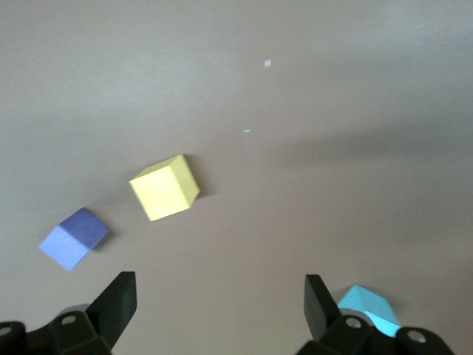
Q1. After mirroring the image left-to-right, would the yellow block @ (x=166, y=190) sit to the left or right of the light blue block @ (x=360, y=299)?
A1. Right

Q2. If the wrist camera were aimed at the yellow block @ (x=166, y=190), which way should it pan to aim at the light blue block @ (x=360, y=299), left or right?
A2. Right

